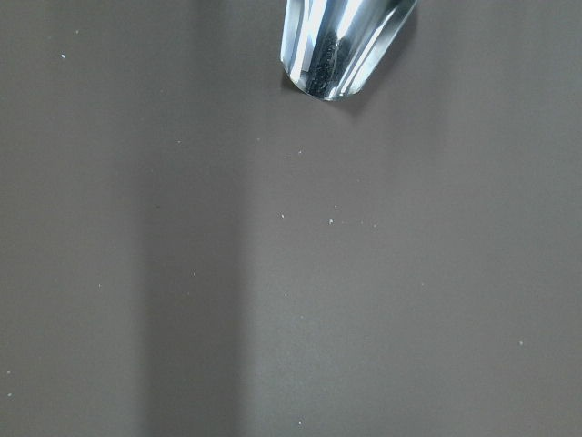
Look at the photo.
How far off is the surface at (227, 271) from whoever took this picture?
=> 36.4cm
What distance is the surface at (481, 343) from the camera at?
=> 36.2cm
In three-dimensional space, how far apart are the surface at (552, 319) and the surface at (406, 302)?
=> 12.4cm
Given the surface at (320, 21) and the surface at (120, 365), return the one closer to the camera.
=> the surface at (320, 21)
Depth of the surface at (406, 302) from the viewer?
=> 36.1cm
